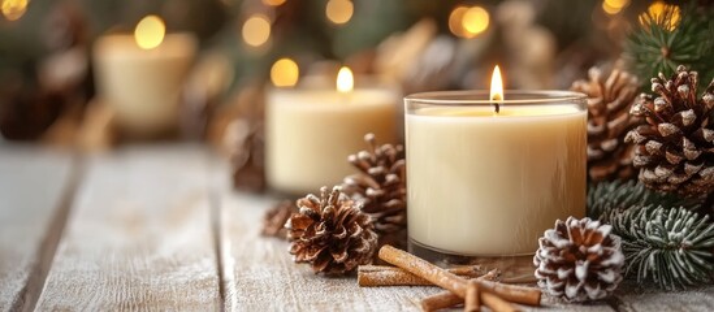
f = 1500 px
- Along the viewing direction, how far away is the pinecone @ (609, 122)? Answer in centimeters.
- about 80.6 cm
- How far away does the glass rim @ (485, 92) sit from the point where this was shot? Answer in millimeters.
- about 807 mm
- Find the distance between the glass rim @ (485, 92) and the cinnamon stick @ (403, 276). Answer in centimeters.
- about 11.9 cm
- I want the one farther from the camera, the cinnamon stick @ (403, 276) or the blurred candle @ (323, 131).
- the blurred candle
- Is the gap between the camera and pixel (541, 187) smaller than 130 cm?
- yes
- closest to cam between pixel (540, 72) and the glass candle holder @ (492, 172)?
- the glass candle holder @ (492, 172)
